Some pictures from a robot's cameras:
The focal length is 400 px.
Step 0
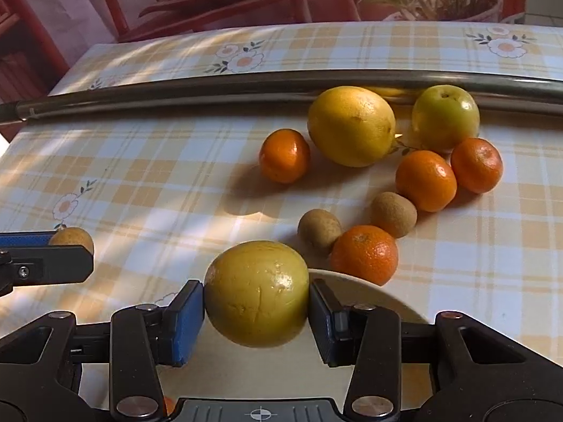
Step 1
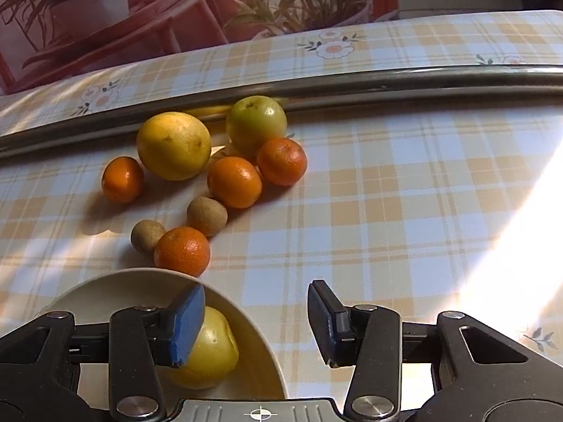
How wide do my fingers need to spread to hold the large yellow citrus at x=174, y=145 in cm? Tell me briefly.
The true width of the large yellow citrus at x=174, y=145 is 5.9 cm.
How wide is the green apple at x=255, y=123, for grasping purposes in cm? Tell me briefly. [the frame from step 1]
The physical width of the green apple at x=255, y=123 comes out to 5.1 cm.
